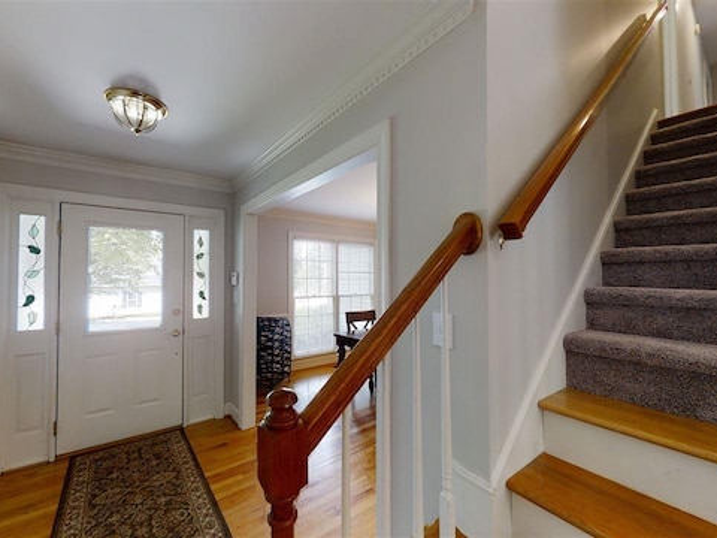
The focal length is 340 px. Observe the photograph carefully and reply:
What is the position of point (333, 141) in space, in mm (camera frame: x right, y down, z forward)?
(-149, -702, 1845)

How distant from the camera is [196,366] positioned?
10.1ft

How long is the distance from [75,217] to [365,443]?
2969 mm

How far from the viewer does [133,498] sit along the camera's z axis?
198cm

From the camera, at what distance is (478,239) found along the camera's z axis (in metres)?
1.04

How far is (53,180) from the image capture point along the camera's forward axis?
2429 mm

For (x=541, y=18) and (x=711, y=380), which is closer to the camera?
(x=711, y=380)

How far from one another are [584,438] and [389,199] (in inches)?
42.3

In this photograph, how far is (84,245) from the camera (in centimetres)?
252

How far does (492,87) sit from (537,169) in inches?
13.2

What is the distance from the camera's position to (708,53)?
4.30m

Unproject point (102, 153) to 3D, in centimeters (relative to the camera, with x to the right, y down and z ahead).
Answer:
(-202, -91, 248)

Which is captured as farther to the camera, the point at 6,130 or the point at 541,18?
the point at 6,130

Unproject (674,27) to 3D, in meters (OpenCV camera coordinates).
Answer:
(2.56, -1.98, 2.98)

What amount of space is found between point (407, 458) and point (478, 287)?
2.53ft

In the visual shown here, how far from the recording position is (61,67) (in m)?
1.46

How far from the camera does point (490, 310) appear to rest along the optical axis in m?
1.07

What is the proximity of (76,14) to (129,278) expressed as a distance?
2.07 meters

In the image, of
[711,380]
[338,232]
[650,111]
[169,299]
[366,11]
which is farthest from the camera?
[338,232]

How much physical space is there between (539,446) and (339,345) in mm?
2980

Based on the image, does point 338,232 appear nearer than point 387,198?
No

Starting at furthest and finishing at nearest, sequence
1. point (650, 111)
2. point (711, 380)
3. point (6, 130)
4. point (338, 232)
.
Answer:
point (338, 232) → point (650, 111) → point (6, 130) → point (711, 380)

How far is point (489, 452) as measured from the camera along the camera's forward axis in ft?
3.45
